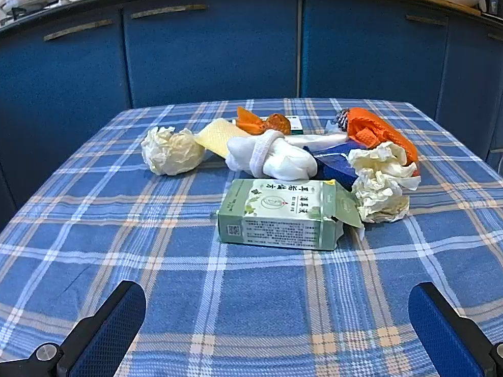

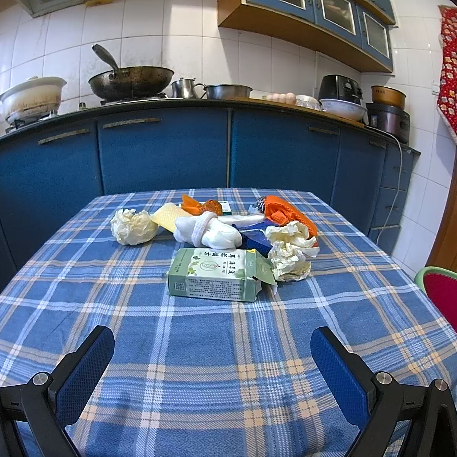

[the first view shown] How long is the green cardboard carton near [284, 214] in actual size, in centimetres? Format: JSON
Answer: {"value_cm": 10.3}
